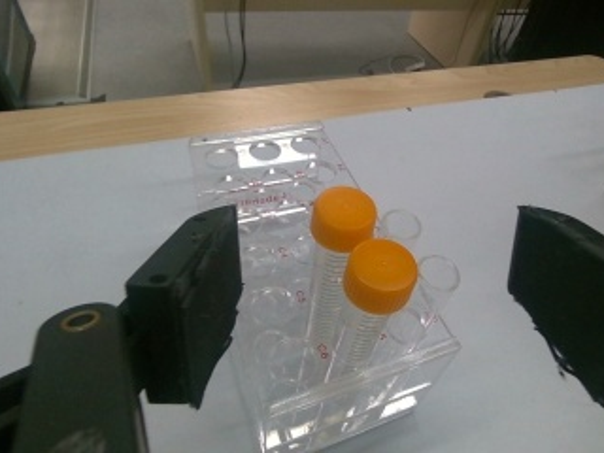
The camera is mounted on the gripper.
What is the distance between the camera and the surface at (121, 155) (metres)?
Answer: Its depth is about 0.326 metres.
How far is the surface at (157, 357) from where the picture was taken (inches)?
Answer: Close to 2.7 inches.
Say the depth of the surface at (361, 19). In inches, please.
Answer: Roughly 89.5 inches from the viewpoint.
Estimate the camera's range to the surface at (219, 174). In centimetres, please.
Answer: Around 21.6 centimetres.
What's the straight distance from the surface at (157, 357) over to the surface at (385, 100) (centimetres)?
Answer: ~42.7 centimetres
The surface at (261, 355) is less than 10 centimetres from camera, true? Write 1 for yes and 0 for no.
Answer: 0
